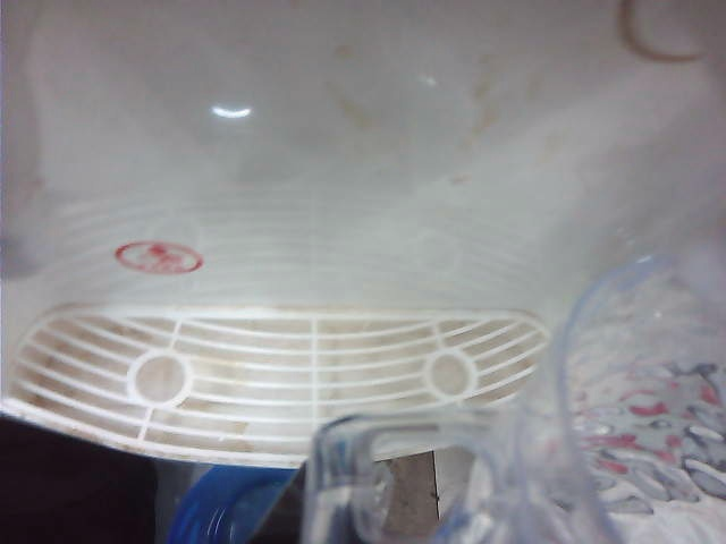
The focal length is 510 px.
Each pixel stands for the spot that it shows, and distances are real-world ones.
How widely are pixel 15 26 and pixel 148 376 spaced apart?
0.486 ft

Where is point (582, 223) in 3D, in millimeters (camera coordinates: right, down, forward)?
(64, -15, 157)

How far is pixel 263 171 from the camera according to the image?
0.124 m

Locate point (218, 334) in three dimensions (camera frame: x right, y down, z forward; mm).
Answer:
(-64, 25, 213)

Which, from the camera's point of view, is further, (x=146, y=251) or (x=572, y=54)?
(x=146, y=251)

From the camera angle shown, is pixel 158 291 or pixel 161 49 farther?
pixel 158 291

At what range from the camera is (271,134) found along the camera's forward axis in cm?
11.1

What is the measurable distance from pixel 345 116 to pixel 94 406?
0.157 meters

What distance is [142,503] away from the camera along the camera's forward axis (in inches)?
19.55

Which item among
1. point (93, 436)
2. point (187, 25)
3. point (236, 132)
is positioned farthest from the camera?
point (93, 436)

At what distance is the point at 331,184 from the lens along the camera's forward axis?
13.0cm

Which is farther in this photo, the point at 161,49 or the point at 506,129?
the point at 506,129

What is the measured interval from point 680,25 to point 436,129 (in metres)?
0.046

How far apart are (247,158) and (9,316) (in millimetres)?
125

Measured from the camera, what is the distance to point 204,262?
0.567 ft

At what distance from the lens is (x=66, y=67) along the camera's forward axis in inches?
3.59

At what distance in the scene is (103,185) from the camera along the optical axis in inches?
5.02

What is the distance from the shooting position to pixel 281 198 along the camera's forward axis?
0.136 m

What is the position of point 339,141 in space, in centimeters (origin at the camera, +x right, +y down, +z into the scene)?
(-0.7, -2.9, 11.4)

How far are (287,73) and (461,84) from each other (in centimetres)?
3.3

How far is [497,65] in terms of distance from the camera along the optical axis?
0.095 meters

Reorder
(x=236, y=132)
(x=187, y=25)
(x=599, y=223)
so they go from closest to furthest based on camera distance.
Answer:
(x=187, y=25)
(x=236, y=132)
(x=599, y=223)

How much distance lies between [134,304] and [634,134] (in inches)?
7.24
